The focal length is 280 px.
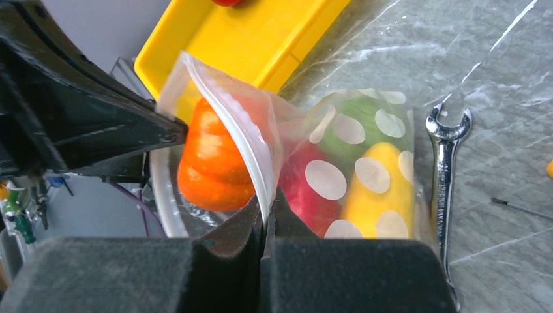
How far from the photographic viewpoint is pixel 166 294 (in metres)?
0.029

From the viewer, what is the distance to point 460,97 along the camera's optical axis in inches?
11.79

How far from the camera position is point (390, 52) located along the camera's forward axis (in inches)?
13.39

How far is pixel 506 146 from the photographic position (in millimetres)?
276

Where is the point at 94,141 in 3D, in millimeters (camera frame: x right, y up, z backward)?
(-130, 9, -194)

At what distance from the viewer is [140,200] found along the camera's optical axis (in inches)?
20.38

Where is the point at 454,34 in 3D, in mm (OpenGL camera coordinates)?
(191, 132, -309)

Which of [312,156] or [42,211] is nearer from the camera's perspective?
[312,156]

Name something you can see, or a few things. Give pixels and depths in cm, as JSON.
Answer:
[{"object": "zip-top bag", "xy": [327, 179], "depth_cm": 18.9}]

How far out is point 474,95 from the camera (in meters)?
0.294

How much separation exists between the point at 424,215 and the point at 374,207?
136 millimetres

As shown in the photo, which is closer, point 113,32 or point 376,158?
point 376,158

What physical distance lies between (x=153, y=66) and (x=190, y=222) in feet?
1.325

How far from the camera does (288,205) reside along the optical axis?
0.367 feet

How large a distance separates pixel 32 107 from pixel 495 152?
376 millimetres

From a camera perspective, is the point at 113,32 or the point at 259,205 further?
the point at 113,32

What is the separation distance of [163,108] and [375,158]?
162 millimetres

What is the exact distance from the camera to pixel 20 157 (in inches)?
6.55
